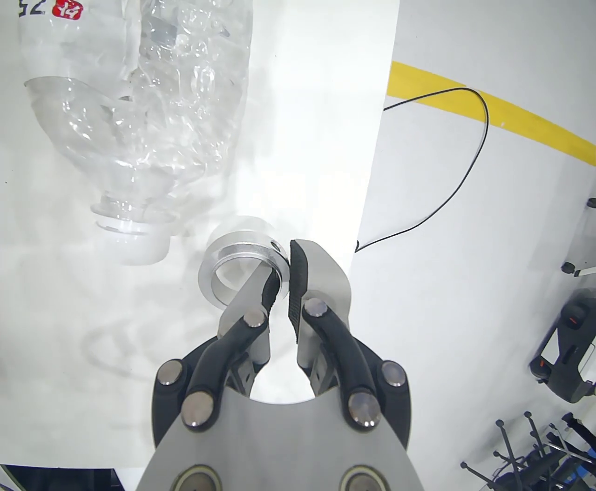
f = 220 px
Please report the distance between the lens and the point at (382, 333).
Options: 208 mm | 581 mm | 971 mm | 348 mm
971 mm
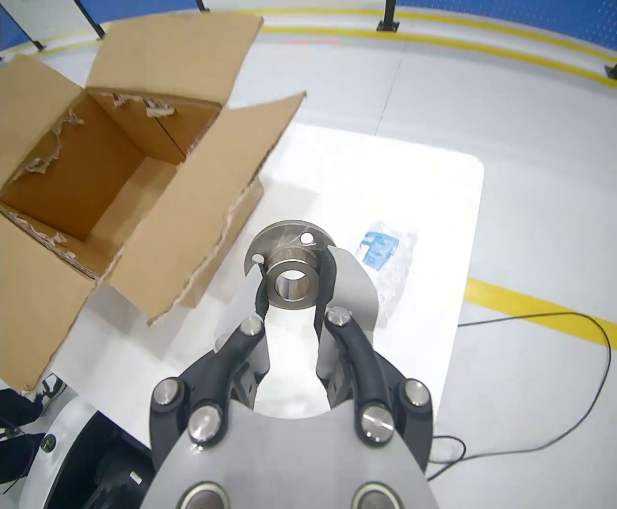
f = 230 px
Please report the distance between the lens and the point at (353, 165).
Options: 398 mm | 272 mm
398 mm
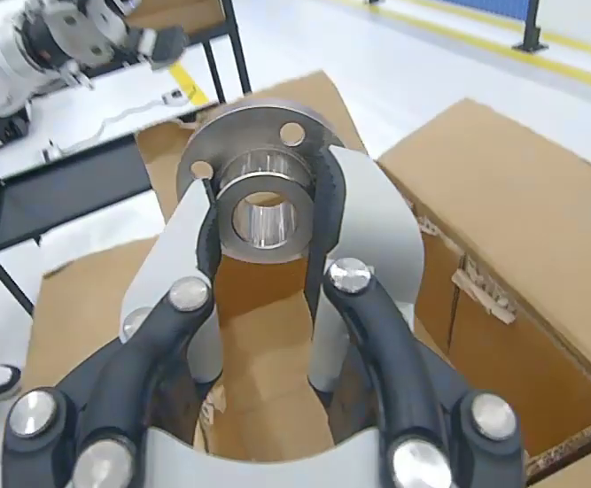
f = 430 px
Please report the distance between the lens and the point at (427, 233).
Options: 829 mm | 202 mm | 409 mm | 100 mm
409 mm
